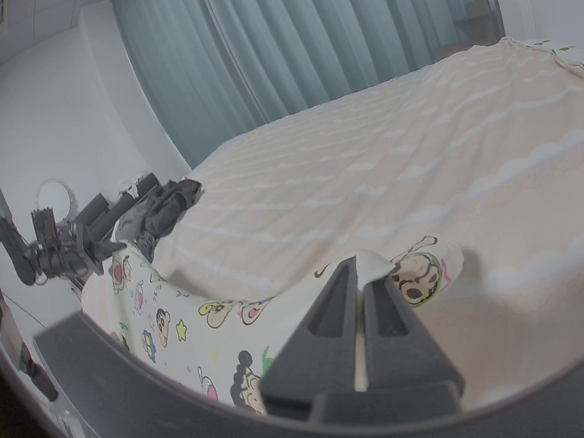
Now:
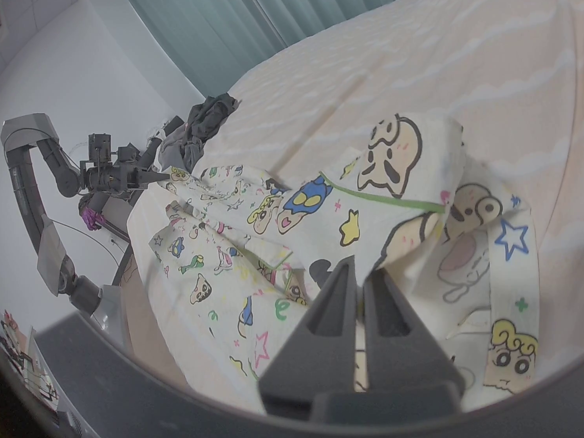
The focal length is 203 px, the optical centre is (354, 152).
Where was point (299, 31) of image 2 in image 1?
[281, 106]
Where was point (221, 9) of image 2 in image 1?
[206, 73]
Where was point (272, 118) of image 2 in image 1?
[219, 255]
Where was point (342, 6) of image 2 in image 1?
[326, 85]
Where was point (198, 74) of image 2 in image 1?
[178, 133]
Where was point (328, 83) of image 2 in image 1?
[287, 225]
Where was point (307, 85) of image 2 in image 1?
[265, 212]
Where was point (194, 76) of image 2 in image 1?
[174, 134]
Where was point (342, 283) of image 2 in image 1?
on the gripper
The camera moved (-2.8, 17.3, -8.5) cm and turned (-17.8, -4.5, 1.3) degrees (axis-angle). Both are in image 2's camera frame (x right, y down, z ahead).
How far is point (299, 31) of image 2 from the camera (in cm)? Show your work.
Same point in image 1: (281, 106)
Lens distortion: too large to triangulate
Depth ≈ 147.6 cm
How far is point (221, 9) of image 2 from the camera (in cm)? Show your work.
Same point in image 1: (206, 73)
Lens distortion: too large to triangulate
Depth ≈ 136.0 cm
